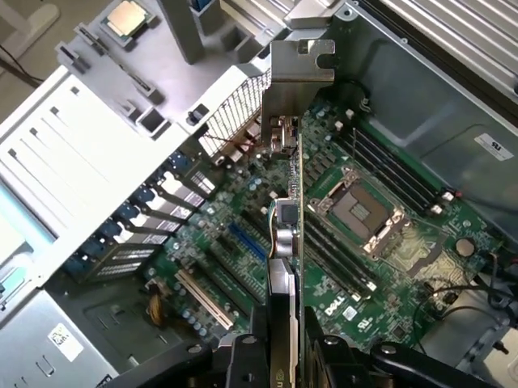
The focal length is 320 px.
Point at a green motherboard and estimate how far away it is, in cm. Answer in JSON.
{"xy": [391, 238], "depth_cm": 36.8}
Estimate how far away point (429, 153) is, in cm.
35.0
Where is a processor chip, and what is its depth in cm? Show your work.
Position in the image: (358, 210)
Opposite edges: (345, 224), (371, 195)
Size in the image = √((371 - 345)² + (224 - 195)²) = 39 px
Real size ≈ 4.8 cm
Distance = focal length × real size / size in the image = 320 × 4.8 / 39 = 39.4 cm
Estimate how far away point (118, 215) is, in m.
0.27
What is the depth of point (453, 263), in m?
0.36
